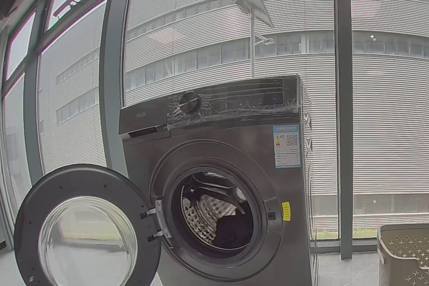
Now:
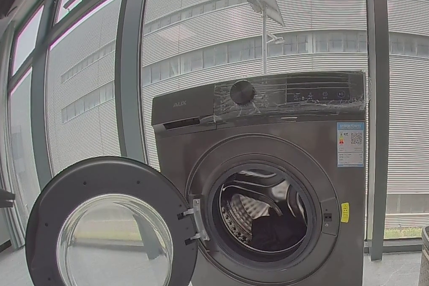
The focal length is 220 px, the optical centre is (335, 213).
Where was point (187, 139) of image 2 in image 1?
[148, 146]
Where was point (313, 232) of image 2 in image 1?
[261, 231]
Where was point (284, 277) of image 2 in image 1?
[238, 273]
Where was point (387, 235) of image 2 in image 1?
[359, 234]
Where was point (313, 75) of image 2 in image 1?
[252, 82]
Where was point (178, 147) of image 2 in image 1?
[141, 153]
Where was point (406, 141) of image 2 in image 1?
[374, 141]
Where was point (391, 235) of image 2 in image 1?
[365, 235]
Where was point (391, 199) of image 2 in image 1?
[361, 198]
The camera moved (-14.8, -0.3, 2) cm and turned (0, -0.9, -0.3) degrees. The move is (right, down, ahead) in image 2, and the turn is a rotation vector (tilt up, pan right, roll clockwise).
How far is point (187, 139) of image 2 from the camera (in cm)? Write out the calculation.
In image 1: (148, 146)
Lens distortion: too large to triangulate
Estimated depth ≈ 49.3 cm
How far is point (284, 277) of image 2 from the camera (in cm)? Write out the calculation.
In image 1: (238, 273)
Lens distortion: too large to triangulate
Estimated depth ≈ 64.6 cm
